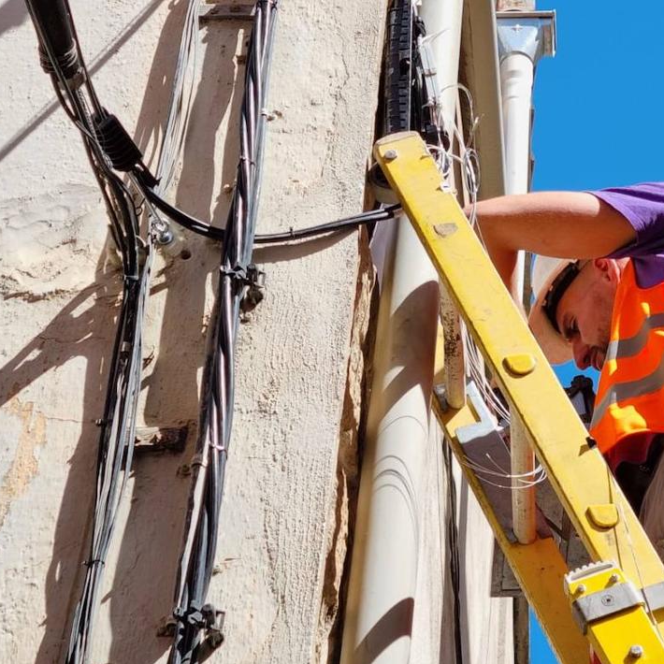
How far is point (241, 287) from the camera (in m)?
3.309
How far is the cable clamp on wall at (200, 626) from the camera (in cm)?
282.0
